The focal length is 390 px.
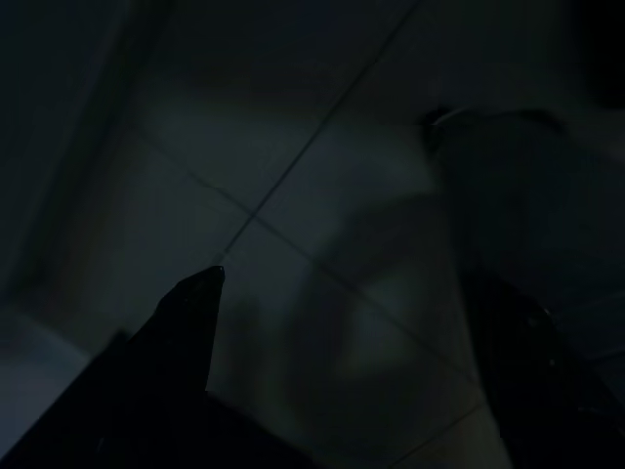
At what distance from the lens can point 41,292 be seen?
823 mm

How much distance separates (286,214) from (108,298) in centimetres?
46.8

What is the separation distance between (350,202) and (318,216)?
0.176 feet

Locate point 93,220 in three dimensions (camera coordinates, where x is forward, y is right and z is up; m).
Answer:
(0.775, -0.439, 0.030)

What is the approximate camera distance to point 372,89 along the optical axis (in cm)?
53.0

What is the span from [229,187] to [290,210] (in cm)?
10.5

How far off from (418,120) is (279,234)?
0.271 metres

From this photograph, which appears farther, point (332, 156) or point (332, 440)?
point (332, 440)

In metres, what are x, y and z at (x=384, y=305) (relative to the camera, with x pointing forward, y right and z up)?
(0.668, 0.122, -0.119)

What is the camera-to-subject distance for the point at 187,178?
2.097 feet

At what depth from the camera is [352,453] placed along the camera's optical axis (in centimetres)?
84.1

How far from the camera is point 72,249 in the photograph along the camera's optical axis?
31.57 inches

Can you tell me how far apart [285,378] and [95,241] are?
0.478m

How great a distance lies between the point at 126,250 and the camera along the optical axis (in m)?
0.775

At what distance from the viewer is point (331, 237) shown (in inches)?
24.39

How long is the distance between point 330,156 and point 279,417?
1.905 feet

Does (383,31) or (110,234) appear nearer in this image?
(383,31)

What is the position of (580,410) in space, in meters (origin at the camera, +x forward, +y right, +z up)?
(0.064, 0.044, -0.029)

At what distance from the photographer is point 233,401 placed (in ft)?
2.744

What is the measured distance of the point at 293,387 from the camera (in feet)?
2.641
